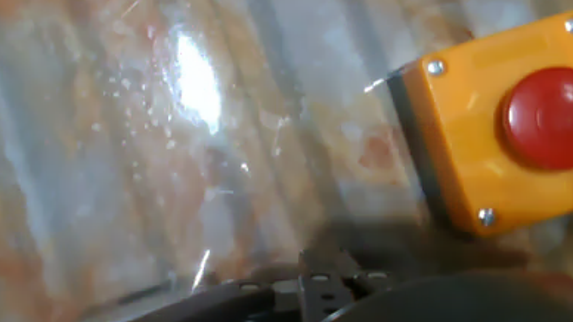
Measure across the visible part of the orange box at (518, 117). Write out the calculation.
True span ~ 7.7 cm
Opposite edges: (494, 35), (549, 217)
Apparent span = sqrt((549 - 494)**2 + (217 - 35)**2) = 190 px
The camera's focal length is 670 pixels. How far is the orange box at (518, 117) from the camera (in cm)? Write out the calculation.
Depth = focal length * true span / apparent span = 670 * 7.7 / 190 = 27.2 cm
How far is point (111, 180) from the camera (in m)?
0.343
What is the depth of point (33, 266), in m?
0.341
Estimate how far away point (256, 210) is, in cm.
33.9
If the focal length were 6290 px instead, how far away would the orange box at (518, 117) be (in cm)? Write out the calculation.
Depth = focal length * true span / apparent span = 6290 * 7.7 / 190 = 254.9 cm
